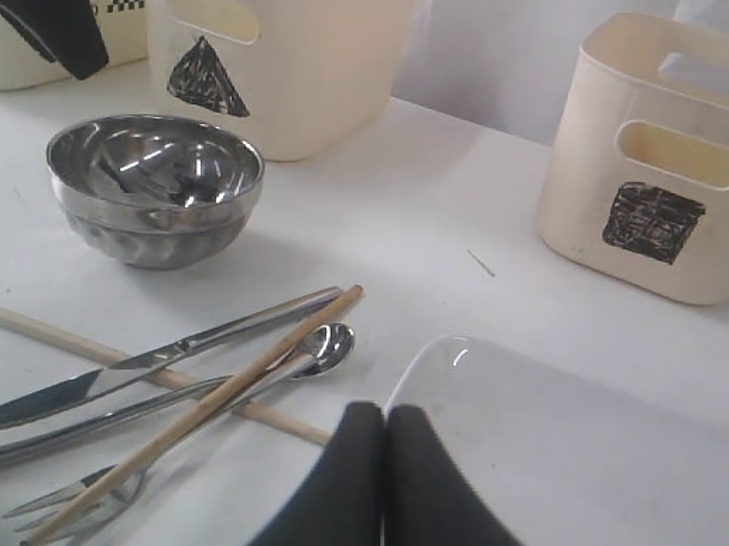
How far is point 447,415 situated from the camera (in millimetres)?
367

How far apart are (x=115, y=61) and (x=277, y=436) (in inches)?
18.76

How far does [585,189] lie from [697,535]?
0.230 m

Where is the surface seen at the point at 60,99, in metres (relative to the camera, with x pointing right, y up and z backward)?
(-0.268, 0.153, -0.627)

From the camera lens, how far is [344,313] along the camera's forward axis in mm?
428

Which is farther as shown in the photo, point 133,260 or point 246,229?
point 246,229

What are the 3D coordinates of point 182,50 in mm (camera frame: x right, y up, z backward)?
(-139, 171, -540)

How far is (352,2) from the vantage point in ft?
1.677

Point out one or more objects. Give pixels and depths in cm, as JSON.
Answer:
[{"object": "big white plate", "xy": [613, 493], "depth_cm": 33.9}]

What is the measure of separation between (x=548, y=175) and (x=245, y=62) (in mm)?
241

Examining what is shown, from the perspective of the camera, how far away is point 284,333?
40.4cm

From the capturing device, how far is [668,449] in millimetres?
369

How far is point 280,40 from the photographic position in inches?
19.95

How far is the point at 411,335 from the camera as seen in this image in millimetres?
421

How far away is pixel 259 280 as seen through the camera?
1.460 ft

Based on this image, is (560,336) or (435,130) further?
(435,130)

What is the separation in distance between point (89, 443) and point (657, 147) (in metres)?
0.374

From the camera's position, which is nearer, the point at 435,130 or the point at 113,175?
the point at 113,175
